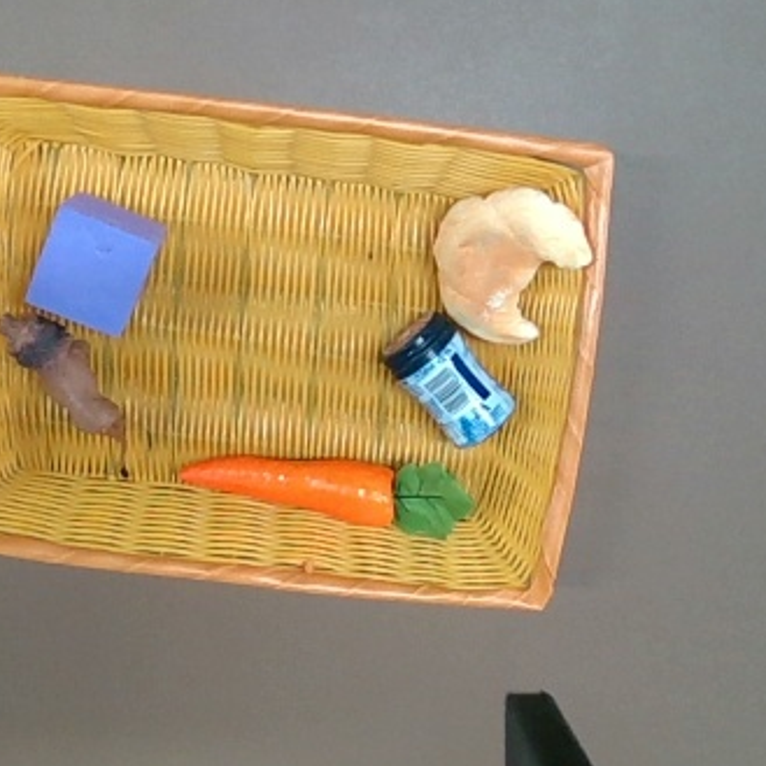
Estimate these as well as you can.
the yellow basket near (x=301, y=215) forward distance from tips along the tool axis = 42.2 cm
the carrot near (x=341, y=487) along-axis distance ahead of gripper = 41.2 cm
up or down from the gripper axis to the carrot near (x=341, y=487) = down
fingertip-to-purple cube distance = 38.9 cm
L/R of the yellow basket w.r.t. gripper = right
